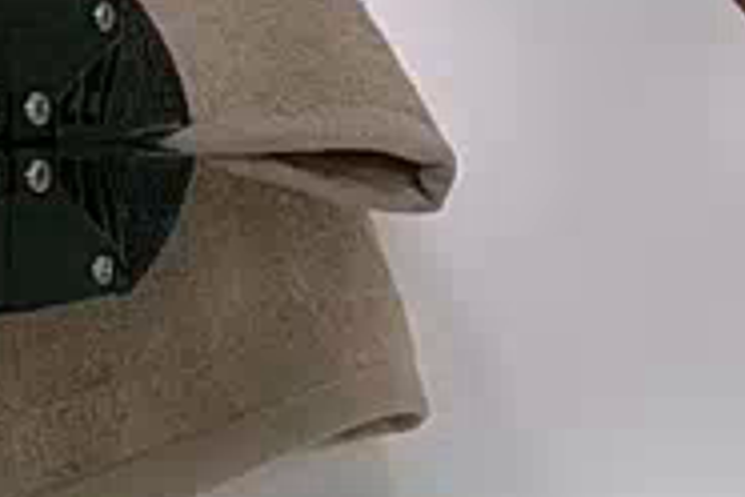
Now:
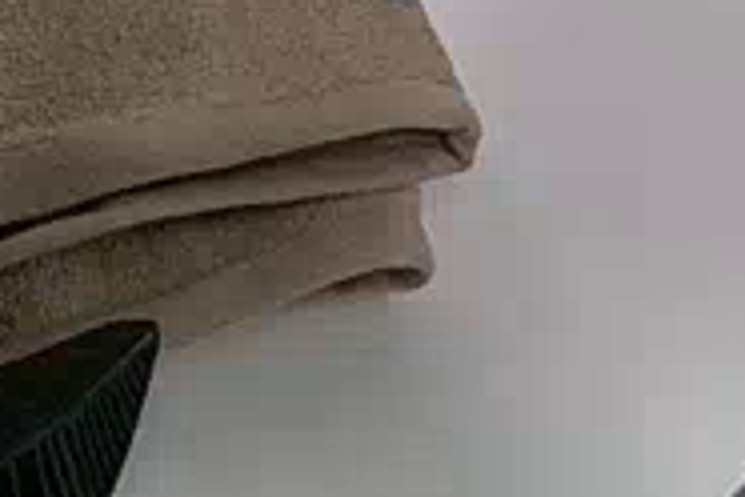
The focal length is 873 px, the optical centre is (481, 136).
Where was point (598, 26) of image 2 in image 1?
[580, 292]
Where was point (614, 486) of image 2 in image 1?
out of view
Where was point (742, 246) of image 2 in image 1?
out of view
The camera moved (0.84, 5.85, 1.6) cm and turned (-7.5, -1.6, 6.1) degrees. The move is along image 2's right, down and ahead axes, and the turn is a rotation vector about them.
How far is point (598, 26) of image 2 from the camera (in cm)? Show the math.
In image 1: (580, 292)
Lens distortion: small
Without the rotation = (580, 292) rotated by (7.5, 1.6, -6.1) degrees = (613, 164)
Disparity in y = 164 − 26 = 138 px
Pixels from centre = 164 − 136 = 28 px
Depth = (focal length × move down − pixels from centre × move ahead) ÷ disparity = (873 × 5.85 − 28 × 1.6) ÷ 138 = (5107.05 − 44.8) ÷ 138 = 5062.25 ÷ 138 = 36.7 cm
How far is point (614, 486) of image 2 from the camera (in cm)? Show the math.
In image 1: out of view, so can't triangulate
Depth ≈ 24.4 cm
